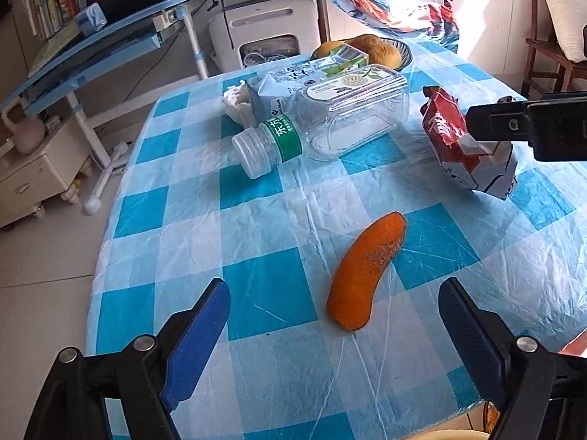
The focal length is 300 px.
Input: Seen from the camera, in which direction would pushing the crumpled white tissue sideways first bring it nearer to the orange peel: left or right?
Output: right
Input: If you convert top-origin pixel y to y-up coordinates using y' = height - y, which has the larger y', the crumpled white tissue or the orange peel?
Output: the crumpled white tissue
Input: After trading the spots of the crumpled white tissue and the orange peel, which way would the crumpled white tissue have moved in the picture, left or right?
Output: right
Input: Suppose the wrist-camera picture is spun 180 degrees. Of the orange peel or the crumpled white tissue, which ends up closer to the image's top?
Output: the orange peel
